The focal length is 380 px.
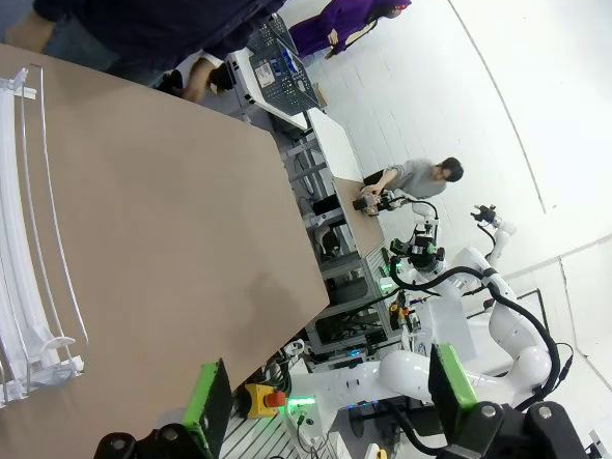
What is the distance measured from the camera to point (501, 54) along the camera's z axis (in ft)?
11.11

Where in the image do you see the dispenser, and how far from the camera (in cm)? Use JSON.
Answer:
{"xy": [18, 247], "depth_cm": 33.3}

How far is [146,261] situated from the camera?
535 millimetres

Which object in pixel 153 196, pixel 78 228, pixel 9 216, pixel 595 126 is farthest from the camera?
pixel 595 126

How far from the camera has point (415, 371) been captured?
0.83 metres

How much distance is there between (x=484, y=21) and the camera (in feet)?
11.13

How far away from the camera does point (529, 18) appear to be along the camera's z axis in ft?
10.48

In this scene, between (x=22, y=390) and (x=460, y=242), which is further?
(x=460, y=242)

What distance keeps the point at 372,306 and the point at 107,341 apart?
7.972ft

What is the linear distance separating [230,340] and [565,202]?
12.929 ft

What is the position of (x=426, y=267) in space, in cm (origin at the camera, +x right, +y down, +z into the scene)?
(33.2, 10.4, 99.7)

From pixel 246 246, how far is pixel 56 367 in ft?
1.74

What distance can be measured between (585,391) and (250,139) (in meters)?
3.76

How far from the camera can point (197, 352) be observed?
0.57m

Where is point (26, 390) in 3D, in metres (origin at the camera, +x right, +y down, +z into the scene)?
(-0.281, 0.157, 0.278)

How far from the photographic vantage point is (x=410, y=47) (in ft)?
12.28

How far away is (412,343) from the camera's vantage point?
2581 millimetres

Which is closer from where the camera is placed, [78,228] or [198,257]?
[78,228]
